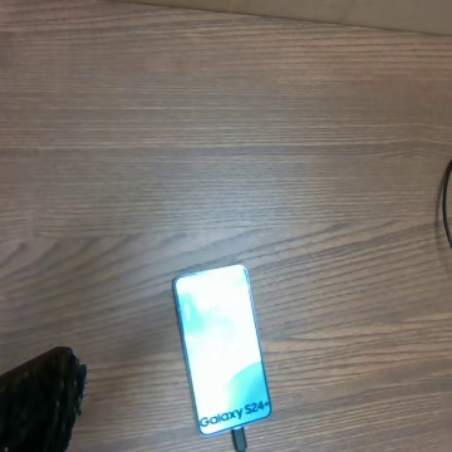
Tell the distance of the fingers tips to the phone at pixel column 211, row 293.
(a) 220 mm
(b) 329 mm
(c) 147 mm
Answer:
(b)
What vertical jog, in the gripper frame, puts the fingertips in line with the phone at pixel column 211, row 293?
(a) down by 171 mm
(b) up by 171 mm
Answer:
(a)
